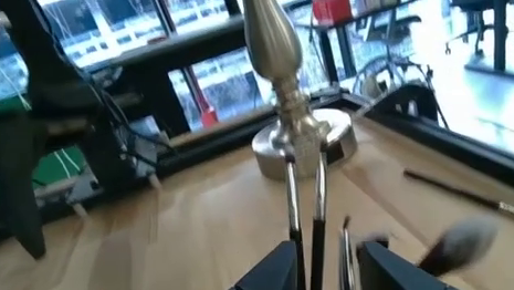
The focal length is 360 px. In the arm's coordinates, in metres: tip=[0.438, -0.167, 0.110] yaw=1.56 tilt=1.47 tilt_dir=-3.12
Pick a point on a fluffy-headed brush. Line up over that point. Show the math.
Fluffy-headed brush: pixel (468, 242)
Spot straight below the gripper: below the image
Error right in the image ≈ 0.037 m
Error up in the image ≈ -0.006 m, after correcting for the viewing angle (in raw pixels, the point is above the landing spot)
Image right, in the arm's axes = (cos(yaw), sin(yaw)) = (cos(1.56), sin(1.56)) = (0.011, 1.000)
Image up, in the arm's axes = (-sin(yaw), cos(yaw)) = (-1.000, 0.011)
Move = error right * image right + error up * image up = 0.037 * (0.011, 1.000) + (-0.006) * (-1.000, 0.011) = (0.006, 0.037) m
New position = tip + move = (0.438, -0.167) + (0.006, 0.037) = (0.444, -0.130) m
Length of the move = sqrt(0.006^2 + 0.037^2) = 0.037 m
Lined up to begin with (within 0.02 m)? 0.037 >= 0.02, so no
